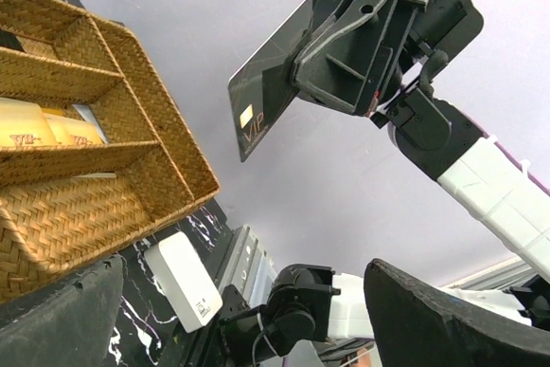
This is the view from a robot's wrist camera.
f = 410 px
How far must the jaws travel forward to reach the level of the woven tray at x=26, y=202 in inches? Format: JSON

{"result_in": 5.6}

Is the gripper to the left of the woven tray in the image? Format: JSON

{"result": false}

